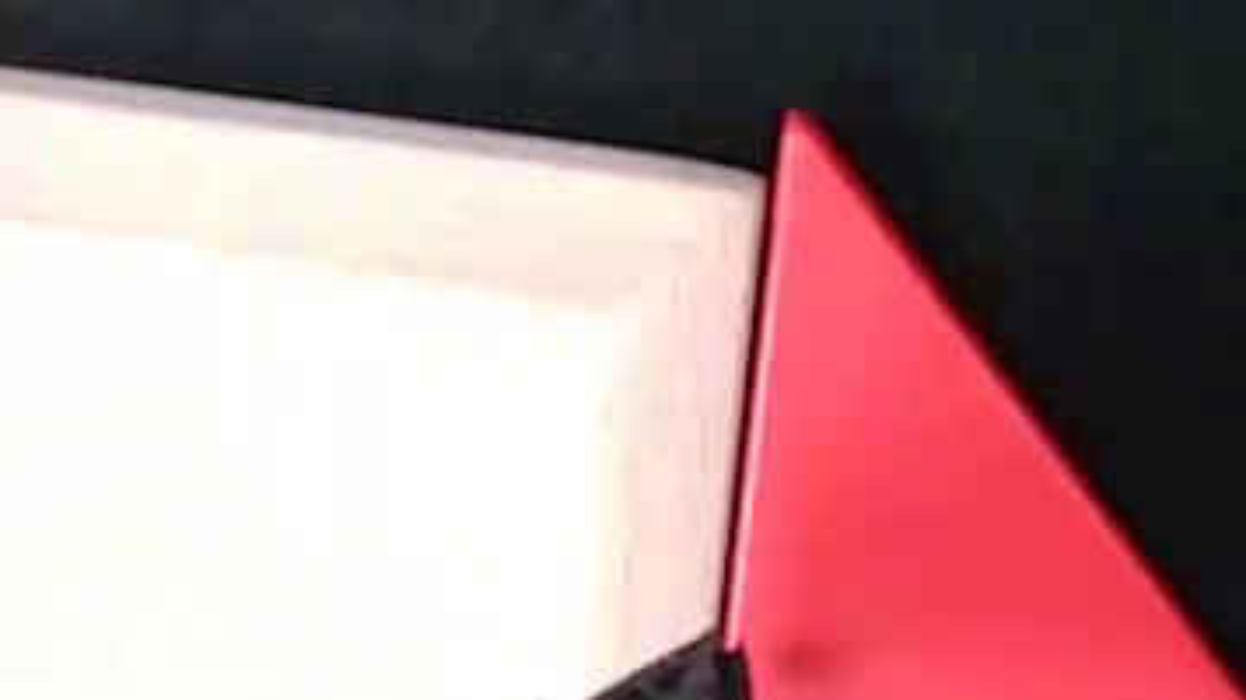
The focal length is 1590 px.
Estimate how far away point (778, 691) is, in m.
0.139
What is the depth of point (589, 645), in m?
0.140
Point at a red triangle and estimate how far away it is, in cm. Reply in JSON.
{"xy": [901, 575], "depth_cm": 13.5}
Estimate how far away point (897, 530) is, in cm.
13.3
